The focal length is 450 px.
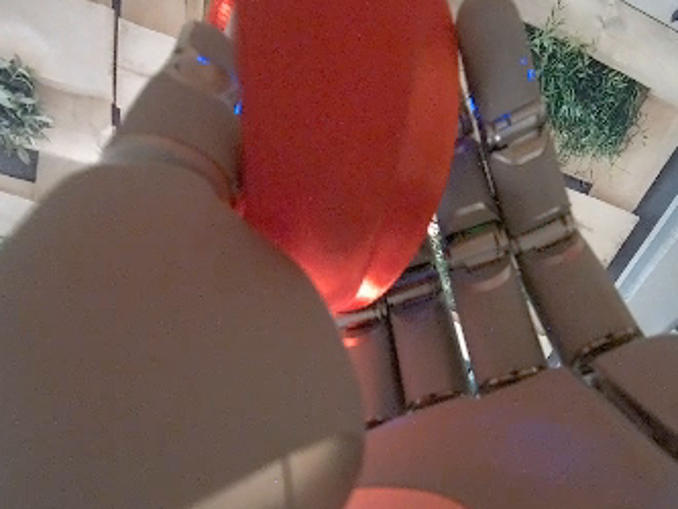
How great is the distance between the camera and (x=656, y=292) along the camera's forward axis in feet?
4.347

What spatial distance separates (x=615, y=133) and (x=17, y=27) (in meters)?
0.623

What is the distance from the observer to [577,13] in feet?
1.493

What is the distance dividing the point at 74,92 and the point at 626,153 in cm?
61.5

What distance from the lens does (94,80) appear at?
18.88 inches

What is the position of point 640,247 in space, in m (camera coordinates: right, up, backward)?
(0.407, 0.008, -0.584)

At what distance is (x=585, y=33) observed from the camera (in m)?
0.466

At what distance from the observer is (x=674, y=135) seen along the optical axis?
52.7 centimetres

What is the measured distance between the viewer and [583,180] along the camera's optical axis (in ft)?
1.795

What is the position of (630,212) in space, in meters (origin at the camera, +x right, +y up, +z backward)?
(0.385, 0.050, -0.575)

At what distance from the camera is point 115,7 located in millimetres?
449

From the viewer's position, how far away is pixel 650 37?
1.547ft

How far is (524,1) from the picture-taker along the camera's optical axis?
0.443 metres

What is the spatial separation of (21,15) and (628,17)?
581 millimetres

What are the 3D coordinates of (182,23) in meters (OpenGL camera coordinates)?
(-0.146, 0.199, -0.453)
